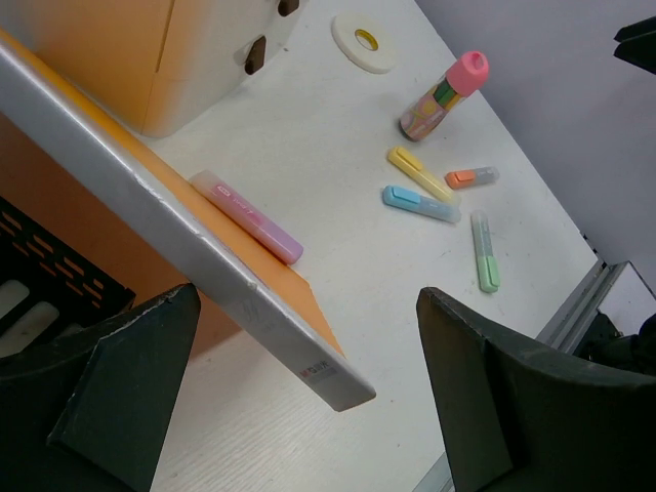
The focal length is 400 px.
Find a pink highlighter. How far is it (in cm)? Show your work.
Position in the image: (212, 189)
Endpoints: (196, 174), (297, 258)
Span in the image = sqrt((297 - 196)^2 + (258 - 174)^2) = 131 px
Actual span ≈ 12.1 cm
Distance from the camera = focal length * actual span / span in the image = 400 * 12.1 / 131 = 36.9 cm
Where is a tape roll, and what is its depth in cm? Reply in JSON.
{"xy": [367, 45], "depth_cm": 60.2}
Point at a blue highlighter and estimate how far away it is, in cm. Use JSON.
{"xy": [397, 197], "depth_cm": 47.6}
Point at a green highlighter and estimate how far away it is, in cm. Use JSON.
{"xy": [486, 261], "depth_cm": 51.9}
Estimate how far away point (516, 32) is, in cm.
71.8
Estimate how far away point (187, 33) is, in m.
0.27
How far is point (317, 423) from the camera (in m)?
0.33
